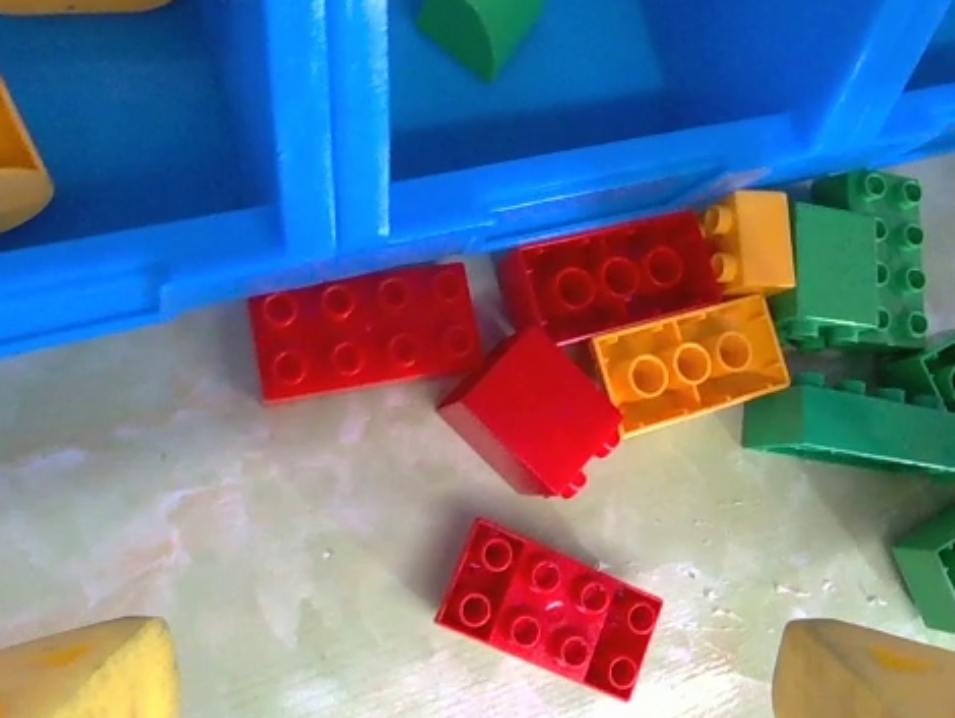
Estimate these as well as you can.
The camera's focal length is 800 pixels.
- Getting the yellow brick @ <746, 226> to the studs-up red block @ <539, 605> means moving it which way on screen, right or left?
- left
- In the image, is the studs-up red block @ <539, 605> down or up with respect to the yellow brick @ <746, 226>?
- down
